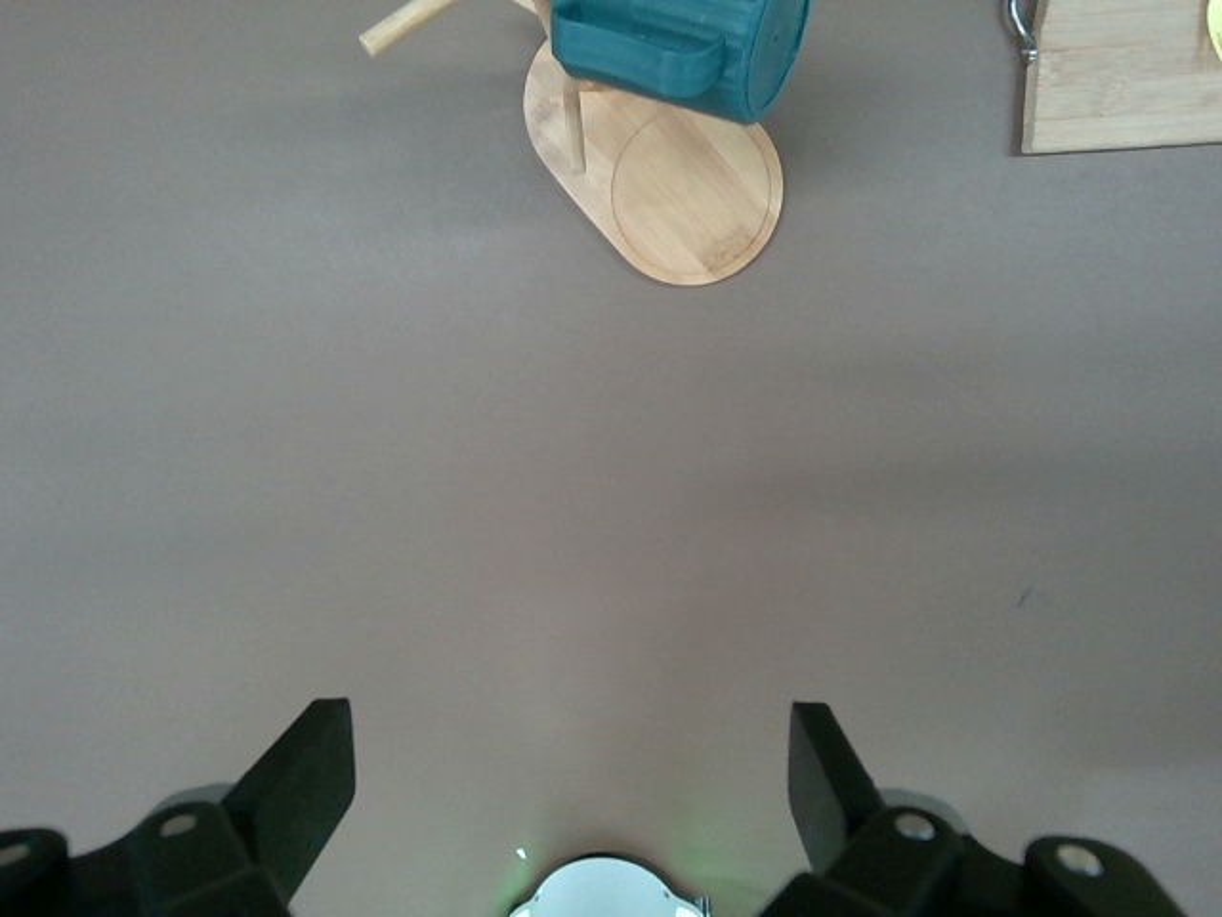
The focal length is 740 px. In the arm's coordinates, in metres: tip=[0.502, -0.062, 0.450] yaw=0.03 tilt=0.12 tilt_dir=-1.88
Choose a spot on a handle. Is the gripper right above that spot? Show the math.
Handle: pixel (673, 65)
Going straight down, the gripper lands at: (627, 430)
Gap right in the picture ~ 0.029 m
Gap up in the picture ~ 0.193 m
Picture right, in the arm's axes = (cos(yaw), sin(yaw)) = (cos(0.03), sin(0.03)) = (1.000, 0.030)
Picture up, in the arm's axes = (-sin(yaw), cos(yaw)) = (-0.030, 1.000)
Move = gap right * picture right + gap up * picture up = 0.029 * (1.000, 0.030) + 0.193 * (-0.030, 1.000) = (0.023, 0.194) m
Target = tip + move = (0.502, -0.062) + (0.023, 0.194) = (0.525, 0.132) m
Distance to move = sqrt(0.023**2 + 0.194**2) = 0.195 m
Lined up (within 0.02 m)? 0.195 >= 0.02, so no
